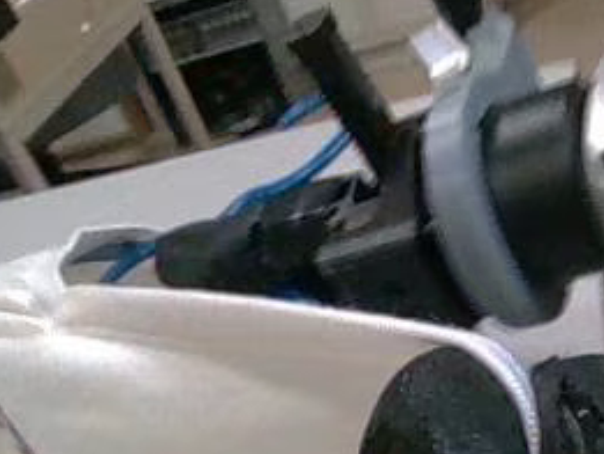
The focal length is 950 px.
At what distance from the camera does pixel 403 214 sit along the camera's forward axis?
23.0cm

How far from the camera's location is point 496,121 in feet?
0.73

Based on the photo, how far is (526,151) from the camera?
0.21 metres

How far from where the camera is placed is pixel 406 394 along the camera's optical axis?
8.3 cm

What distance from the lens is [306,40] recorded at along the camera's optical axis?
0.25 m

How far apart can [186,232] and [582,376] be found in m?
0.22

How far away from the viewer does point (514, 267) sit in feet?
0.72

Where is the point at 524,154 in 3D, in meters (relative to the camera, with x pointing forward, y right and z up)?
(0.214, 0.051, 0.017)

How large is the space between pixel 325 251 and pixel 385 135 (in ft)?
0.12

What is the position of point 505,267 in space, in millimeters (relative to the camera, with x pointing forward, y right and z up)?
(218, 47, -10)

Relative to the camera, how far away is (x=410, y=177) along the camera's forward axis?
23.9cm

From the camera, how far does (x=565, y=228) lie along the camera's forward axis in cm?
21.2

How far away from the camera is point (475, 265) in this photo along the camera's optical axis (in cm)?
21.8

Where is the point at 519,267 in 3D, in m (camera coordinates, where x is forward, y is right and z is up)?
(0.220, 0.051, -0.010)
